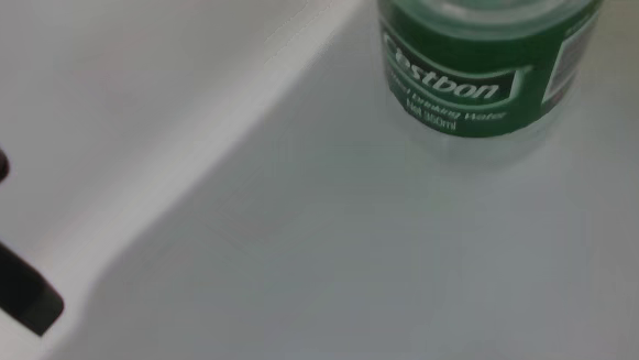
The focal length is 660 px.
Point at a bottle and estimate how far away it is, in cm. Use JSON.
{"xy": [477, 68], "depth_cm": 16.3}
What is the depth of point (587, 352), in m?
0.207
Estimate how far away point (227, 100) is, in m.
0.243
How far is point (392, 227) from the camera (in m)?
0.224
